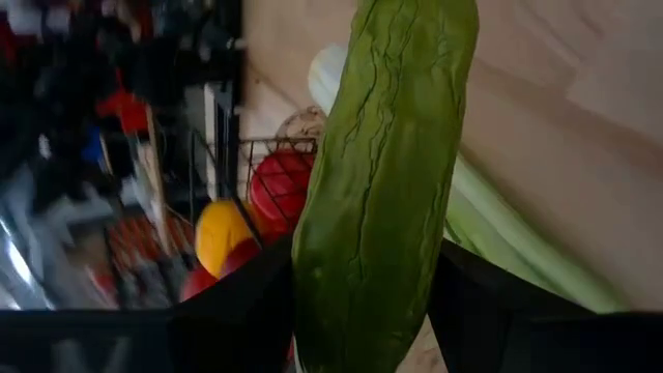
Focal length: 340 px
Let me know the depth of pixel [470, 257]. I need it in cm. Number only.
8.4
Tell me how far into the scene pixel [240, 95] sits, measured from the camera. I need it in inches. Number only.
22.0
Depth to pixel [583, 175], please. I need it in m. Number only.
0.184
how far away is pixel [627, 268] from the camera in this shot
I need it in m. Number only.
0.176
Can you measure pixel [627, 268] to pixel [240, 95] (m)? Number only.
0.531
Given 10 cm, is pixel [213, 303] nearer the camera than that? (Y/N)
Y
